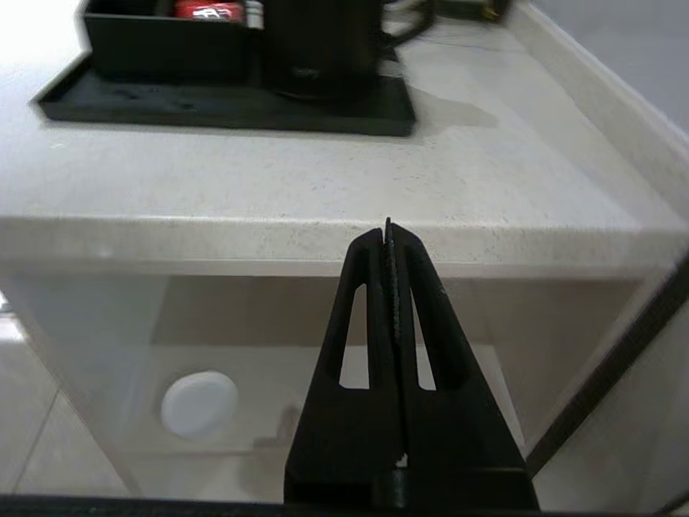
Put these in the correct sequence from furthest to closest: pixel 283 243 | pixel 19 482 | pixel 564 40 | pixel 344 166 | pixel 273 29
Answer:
1. pixel 19 482
2. pixel 564 40
3. pixel 273 29
4. pixel 344 166
5. pixel 283 243

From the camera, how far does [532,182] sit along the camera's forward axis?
1.304ft

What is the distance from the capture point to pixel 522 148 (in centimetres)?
43.8

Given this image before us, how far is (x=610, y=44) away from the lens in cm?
50.4

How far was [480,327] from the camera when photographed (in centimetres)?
76.8

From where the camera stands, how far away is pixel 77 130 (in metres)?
0.415

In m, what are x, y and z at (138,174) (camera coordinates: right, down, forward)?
(-0.165, -0.067, 0.370)

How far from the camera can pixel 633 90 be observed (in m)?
0.460

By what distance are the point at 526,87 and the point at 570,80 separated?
0.174 feet

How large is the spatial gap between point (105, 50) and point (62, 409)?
3.143 feet

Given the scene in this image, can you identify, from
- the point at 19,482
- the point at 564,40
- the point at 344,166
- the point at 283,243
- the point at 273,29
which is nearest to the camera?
the point at 283,243

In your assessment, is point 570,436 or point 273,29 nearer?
point 273,29

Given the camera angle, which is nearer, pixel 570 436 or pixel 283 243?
pixel 283 243

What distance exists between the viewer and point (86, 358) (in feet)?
1.595

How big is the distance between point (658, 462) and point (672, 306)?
0.156 metres

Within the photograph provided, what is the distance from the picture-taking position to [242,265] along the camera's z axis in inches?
13.91

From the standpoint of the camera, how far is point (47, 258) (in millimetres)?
338

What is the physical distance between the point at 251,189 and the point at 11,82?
0.320 metres

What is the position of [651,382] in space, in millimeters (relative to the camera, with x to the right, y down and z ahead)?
(312, 126, 463)

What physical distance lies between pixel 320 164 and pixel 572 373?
0.392 meters

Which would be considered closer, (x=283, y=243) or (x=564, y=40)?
(x=283, y=243)

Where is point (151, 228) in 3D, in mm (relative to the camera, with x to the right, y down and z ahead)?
(-138, -21, 331)

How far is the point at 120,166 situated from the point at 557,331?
1.698ft
